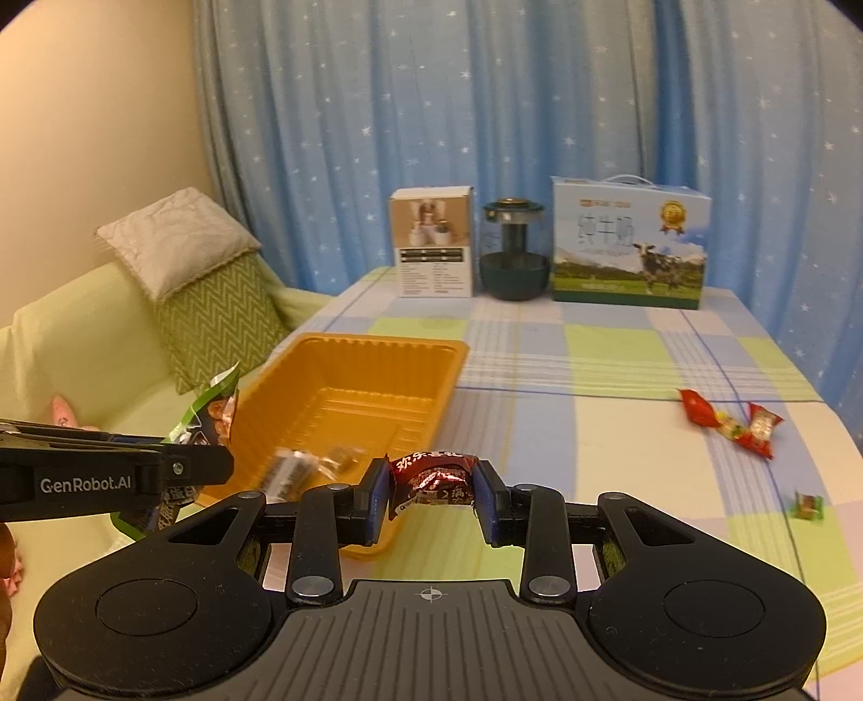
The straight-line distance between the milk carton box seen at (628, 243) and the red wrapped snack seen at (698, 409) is 33.0 centimeters.
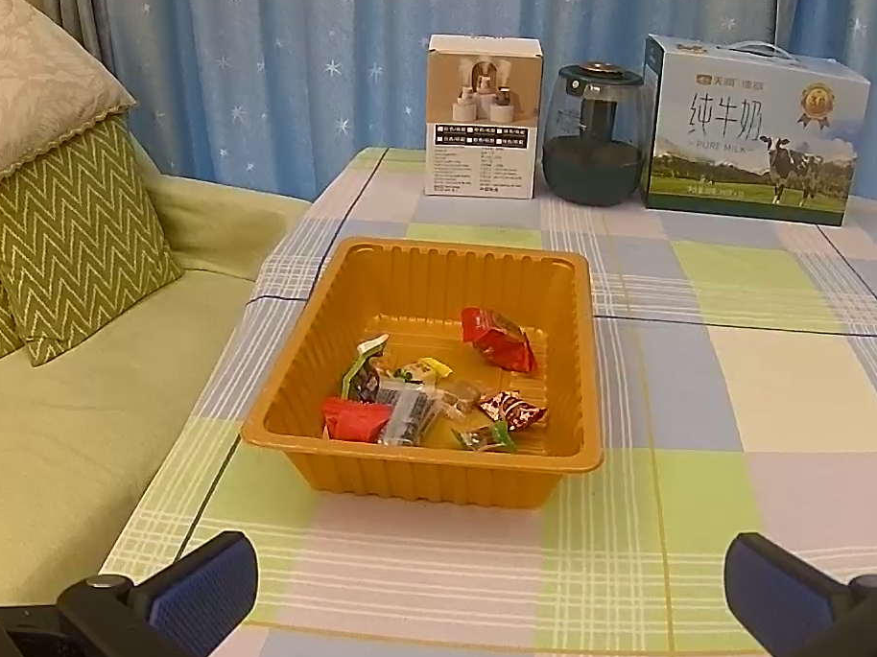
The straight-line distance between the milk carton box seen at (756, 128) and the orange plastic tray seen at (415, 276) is 47.8 centimeters.
